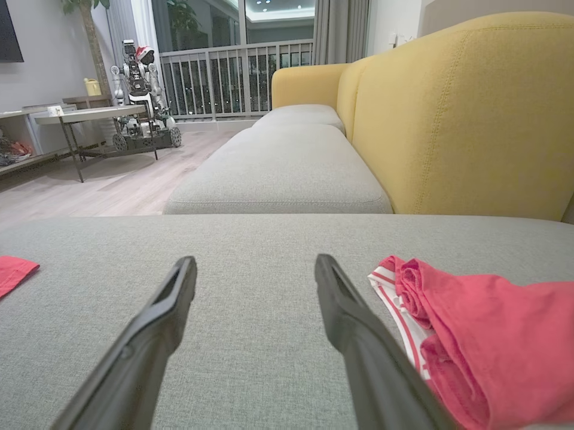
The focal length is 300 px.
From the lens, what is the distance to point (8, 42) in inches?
82.47

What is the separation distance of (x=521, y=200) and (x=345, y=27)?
3.560 meters

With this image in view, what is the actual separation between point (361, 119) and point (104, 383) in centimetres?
139.5

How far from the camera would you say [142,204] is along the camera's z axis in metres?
1.608

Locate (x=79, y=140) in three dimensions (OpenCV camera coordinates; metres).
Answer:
(-2.178, -0.788, 2.894)

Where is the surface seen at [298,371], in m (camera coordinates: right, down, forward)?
(0.008, 0.121, 0.232)

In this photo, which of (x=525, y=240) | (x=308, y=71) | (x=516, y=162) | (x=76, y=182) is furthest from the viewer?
(x=308, y=71)

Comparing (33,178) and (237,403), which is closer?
(237,403)

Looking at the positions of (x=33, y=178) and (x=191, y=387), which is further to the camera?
(x=33, y=178)

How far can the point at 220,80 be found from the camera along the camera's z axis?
401.2 cm

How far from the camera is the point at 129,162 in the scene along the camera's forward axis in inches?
100.34

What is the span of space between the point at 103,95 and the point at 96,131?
443 mm

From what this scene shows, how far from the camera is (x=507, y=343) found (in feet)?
0.704

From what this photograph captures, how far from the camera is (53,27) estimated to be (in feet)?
8.551

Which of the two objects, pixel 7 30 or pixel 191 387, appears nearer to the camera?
pixel 191 387

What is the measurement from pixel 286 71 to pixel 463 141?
102.60 inches

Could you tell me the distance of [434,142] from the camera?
0.595m

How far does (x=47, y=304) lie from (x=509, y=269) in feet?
1.674

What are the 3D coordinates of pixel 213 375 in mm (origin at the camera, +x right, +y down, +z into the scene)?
(-57, 126, 227)

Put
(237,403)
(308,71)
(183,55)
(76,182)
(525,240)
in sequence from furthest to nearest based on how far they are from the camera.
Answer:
(183,55) > (308,71) > (76,182) > (525,240) > (237,403)

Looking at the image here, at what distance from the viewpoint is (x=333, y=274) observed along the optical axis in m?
0.099

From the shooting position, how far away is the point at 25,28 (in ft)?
7.595

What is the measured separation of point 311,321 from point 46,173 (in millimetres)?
2959
